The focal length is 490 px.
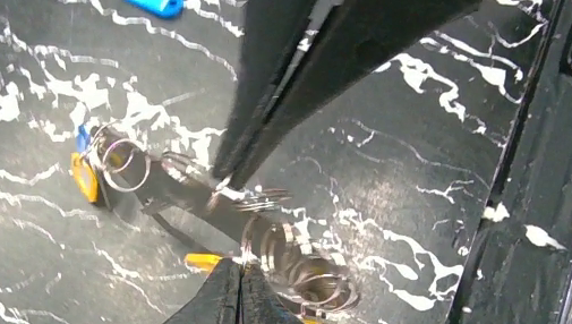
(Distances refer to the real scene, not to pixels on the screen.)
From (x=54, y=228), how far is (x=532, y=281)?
0.315m

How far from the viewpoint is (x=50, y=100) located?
0.315m

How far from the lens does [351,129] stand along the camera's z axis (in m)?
0.345

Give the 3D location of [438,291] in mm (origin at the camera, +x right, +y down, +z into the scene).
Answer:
(99, 84, 319)

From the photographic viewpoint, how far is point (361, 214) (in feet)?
1.072

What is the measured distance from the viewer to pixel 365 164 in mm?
339

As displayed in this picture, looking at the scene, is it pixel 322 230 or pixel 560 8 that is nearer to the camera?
pixel 322 230

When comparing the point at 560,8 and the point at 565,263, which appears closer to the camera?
the point at 565,263

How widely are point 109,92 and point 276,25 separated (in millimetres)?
233

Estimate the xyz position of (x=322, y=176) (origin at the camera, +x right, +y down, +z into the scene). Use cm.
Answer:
(2.4, 1.0, 33.1)

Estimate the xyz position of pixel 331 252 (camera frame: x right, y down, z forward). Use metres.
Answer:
(0.029, 0.058, 0.315)

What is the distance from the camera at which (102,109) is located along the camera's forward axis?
319 mm

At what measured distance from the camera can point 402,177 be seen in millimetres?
341

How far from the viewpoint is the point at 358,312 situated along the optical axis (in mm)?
305

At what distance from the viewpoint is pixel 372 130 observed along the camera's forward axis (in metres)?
0.348

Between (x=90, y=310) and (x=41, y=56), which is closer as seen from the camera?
(x=90, y=310)

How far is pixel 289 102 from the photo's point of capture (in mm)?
139

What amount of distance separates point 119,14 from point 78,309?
202 millimetres

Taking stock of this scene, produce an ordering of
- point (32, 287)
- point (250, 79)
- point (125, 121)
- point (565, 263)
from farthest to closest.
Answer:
point (565, 263) > point (125, 121) > point (32, 287) > point (250, 79)

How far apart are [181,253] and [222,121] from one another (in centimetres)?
9.2

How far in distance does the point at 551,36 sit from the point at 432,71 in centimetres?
10.6

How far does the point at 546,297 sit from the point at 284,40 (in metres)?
0.299

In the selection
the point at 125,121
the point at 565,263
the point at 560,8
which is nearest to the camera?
the point at 125,121
